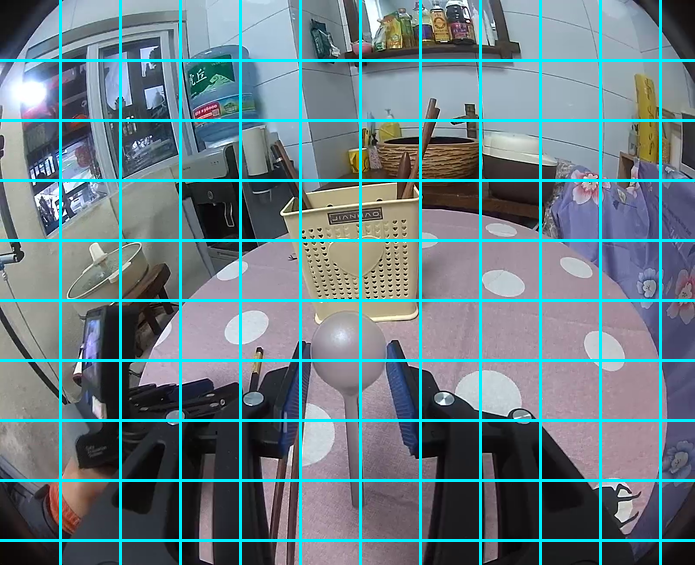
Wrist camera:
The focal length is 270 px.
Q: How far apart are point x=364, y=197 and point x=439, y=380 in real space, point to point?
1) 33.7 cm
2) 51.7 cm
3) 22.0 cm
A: 3) 22.0 cm
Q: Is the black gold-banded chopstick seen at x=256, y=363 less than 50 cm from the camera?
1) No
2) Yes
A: 2) Yes
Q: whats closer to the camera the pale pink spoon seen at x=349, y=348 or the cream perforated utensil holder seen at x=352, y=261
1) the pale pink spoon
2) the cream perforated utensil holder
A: 1) the pale pink spoon
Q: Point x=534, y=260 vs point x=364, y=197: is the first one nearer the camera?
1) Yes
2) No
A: 2) No
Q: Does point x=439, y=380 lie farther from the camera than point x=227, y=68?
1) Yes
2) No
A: 2) No
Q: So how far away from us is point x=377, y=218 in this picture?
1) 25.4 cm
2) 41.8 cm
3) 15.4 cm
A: 1) 25.4 cm
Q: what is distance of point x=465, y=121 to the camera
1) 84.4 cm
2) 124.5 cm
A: 1) 84.4 cm
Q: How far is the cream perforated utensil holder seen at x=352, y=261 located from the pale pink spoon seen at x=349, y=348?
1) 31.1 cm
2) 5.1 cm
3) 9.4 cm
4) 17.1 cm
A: 4) 17.1 cm
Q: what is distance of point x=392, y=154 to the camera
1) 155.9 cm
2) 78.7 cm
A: 2) 78.7 cm
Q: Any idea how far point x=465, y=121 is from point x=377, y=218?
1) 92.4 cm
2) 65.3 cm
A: 1) 92.4 cm
